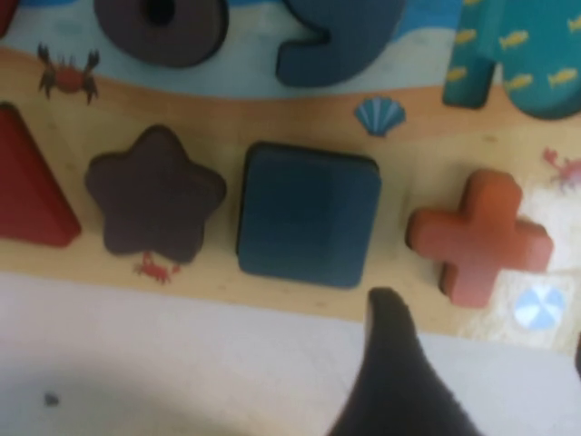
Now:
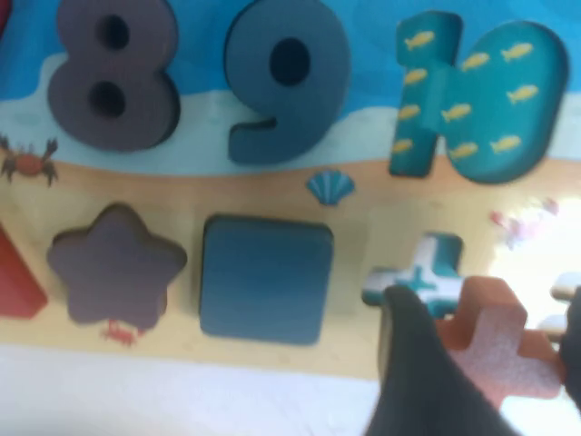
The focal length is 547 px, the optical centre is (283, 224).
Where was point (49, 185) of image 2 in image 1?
[88, 103]
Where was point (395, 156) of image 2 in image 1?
[449, 84]
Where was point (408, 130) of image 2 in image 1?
[463, 56]
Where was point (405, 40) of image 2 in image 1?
out of view
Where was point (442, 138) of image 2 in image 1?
[500, 66]
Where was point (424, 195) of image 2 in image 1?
[477, 128]
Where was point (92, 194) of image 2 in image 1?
[132, 116]
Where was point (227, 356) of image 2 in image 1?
[260, 296]
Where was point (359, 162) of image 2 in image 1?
[411, 89]
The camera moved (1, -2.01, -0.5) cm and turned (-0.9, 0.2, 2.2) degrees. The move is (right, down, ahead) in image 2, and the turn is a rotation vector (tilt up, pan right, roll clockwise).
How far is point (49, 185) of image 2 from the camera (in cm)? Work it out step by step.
Match in image 1: (88, 103)
Lens distortion: small
With the camera's turn undone = (88, 103) rotated by (0.9, -0.2, -2.2) degrees = (80, 101)
Shift in y = 101 − 185 = -84 px
Pixels from centre = 101 − 224 = -123 px
Depth = (focal length × move down − pixels from centre × move ahead) / shift = (547 × (-2.01) − (-123) × (-0.5)) / (-84) = (-1099.47 − 61.5) / (-84) = -1160.97 / (-84) = 13.8 cm
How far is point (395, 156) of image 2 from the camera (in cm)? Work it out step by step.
Match in image 1: (449, 84)
Lens distortion: small
With the camera's turn undone = (449, 84) rotated by (0.9, -0.2, -2.2) degrees = (442, 69)
Shift in y = 69 − 156 = -87 px
Pixels from centre = 69 − 224 = -155 px
Depth = (focal length × move down − pixels from centre × move ahead) / shift = (547 × (-2.01) − (-155) × (-0.5)) / (-87) = (-1099.47 − 77.5) / (-87) = -1176.97 / (-87) = 13.5 cm
